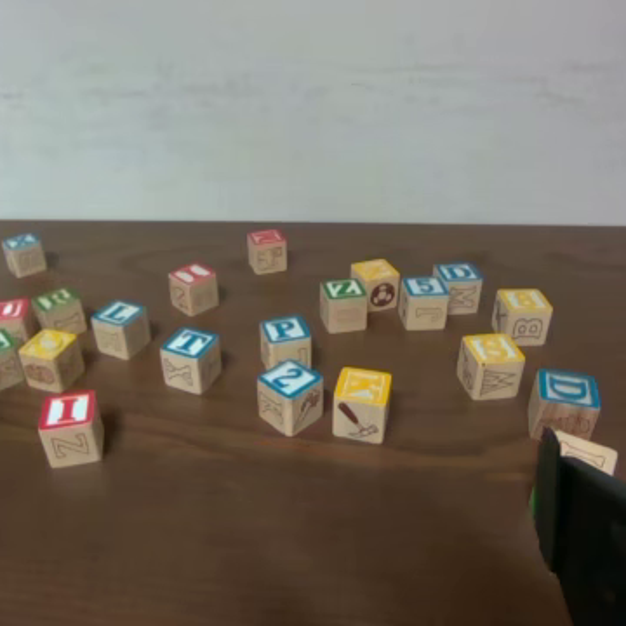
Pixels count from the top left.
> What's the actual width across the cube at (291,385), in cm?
3.9
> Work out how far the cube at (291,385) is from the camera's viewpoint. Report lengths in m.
0.335
